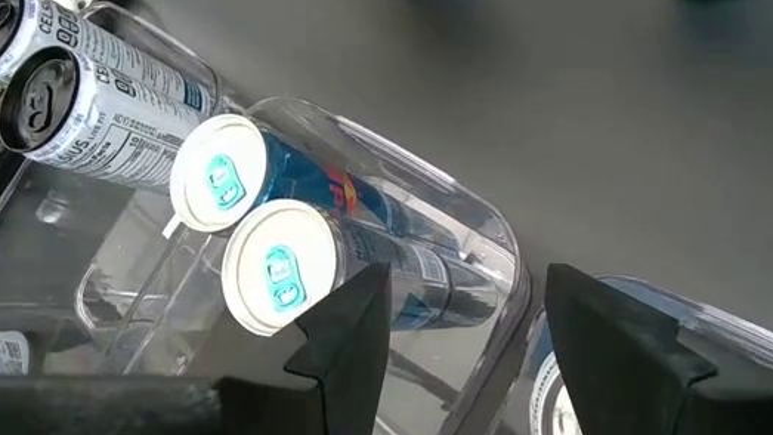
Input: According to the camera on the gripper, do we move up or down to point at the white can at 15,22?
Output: Up.
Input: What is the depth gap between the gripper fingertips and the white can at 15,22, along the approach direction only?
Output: About 176 millimeters.
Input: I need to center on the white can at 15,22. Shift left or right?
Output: Left.
